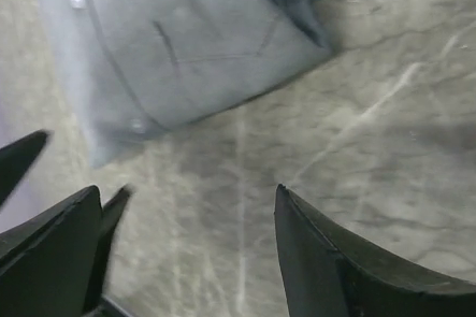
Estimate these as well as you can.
Is the gripper lined up with the grey cloth at [196, 20] to within 2.9cm?
yes

how far do I still have to push forward to be even with the grey cloth at [196, 20]
8.8cm

